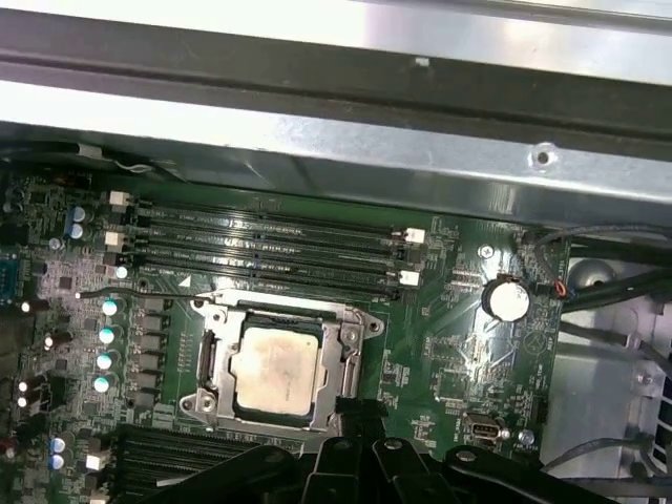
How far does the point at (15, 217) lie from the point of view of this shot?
22.3 cm
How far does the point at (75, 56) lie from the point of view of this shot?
7.1 cm
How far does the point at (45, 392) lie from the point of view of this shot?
21.9 cm
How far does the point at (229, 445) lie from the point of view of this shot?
22.5 cm
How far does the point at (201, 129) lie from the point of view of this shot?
7.1 cm
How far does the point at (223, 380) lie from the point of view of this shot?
21.8 cm
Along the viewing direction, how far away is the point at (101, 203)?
22.5 cm
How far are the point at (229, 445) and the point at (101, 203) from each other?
15.0 cm
